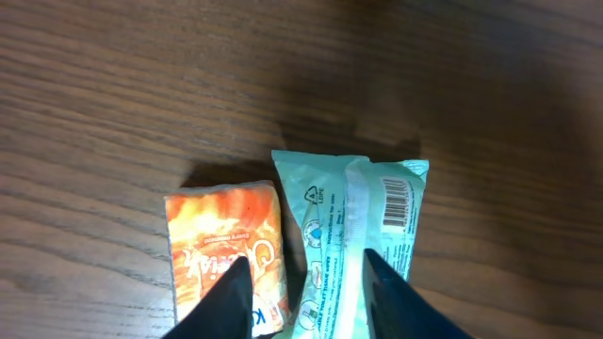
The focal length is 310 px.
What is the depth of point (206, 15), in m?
0.16
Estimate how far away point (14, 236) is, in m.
0.15
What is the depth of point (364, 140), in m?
0.17
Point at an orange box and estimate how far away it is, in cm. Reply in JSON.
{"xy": [222, 217], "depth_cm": 14.0}
